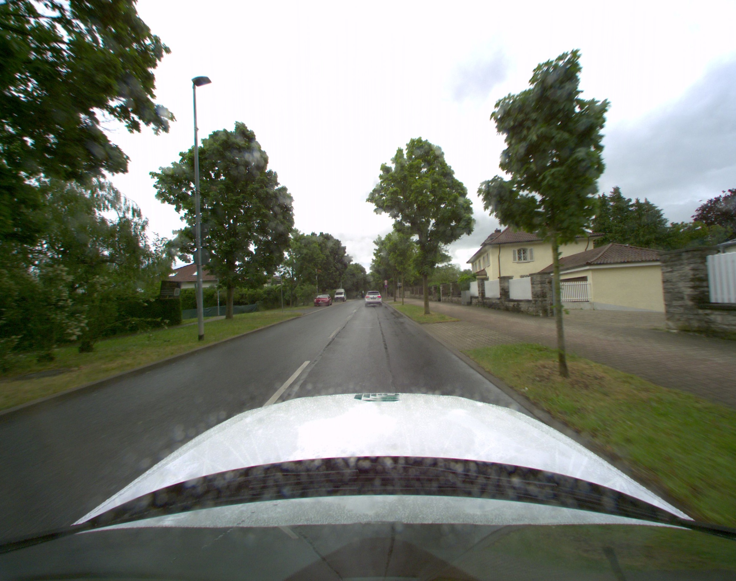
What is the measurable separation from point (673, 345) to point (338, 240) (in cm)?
5384

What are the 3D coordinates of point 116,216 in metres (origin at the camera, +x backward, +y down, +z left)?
(-13.62, -3.52, 12.71)

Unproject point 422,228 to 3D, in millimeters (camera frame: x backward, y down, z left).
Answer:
(-14577, -3172, -2591)

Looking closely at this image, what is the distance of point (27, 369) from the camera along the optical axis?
573cm

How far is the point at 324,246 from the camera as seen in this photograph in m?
45.6

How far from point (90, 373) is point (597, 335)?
10.9 m

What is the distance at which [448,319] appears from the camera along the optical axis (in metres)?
12.2

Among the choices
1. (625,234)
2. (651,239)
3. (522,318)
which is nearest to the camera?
(522,318)

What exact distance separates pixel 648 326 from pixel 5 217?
1360cm

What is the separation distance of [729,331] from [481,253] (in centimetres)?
3566

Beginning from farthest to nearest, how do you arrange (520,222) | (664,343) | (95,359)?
1. (95,359)
2. (664,343)
3. (520,222)

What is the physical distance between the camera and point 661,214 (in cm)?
4268

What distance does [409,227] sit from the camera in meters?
13.4

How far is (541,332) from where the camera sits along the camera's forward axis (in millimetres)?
7755

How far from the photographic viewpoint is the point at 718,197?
46310mm

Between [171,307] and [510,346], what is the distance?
20.6 m

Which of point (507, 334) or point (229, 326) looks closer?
point (507, 334)

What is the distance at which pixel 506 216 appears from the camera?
4592 millimetres

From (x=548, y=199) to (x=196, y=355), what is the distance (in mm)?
7987

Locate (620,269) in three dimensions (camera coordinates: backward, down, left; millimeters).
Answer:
(-19683, -1350, -17691)

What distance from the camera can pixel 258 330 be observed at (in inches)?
428

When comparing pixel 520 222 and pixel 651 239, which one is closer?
pixel 520 222

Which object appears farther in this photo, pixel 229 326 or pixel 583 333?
pixel 229 326
